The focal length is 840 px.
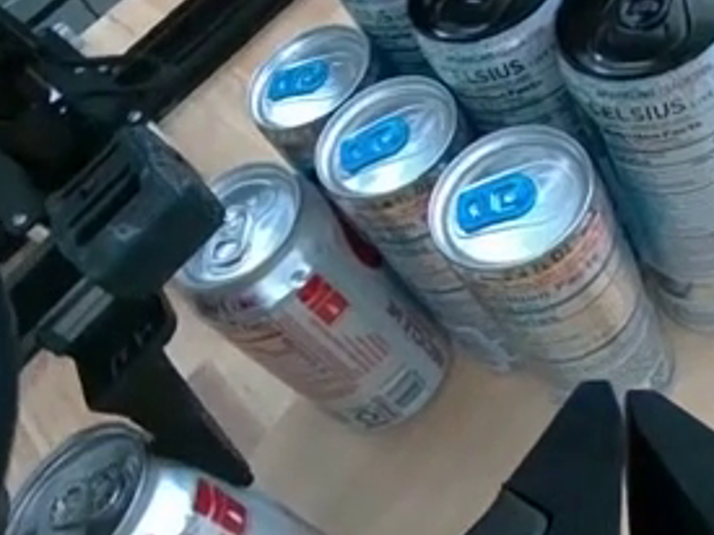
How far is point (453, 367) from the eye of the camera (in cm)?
38.4

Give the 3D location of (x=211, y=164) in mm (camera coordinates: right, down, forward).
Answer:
(-97, -72, 631)

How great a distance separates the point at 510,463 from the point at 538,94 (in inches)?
6.25

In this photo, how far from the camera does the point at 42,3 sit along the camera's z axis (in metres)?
3.039

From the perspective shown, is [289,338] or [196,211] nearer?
[196,211]

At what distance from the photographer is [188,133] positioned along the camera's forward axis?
2.177ft

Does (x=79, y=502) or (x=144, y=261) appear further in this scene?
(x=79, y=502)

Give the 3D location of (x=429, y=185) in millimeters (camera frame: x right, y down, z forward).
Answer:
(24, -26, 268)

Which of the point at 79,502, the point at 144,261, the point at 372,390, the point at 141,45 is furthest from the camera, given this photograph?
the point at 141,45

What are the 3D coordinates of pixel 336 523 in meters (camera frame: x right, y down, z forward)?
(-0.008, 0.110, 0.374)

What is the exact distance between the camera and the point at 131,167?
231 millimetres

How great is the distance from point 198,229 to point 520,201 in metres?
0.088

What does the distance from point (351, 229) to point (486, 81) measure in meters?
0.082

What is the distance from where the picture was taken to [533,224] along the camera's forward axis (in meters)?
0.237

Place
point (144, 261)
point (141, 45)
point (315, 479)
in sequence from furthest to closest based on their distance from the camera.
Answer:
point (141, 45)
point (315, 479)
point (144, 261)

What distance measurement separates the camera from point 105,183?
0.760 ft

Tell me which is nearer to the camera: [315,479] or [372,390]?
[372,390]

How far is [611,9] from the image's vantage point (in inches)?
9.27

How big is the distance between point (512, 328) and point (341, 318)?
0.248ft

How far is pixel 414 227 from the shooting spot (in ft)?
0.918

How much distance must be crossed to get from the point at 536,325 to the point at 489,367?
0.117m

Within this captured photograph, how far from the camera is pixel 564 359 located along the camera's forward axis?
27.6cm
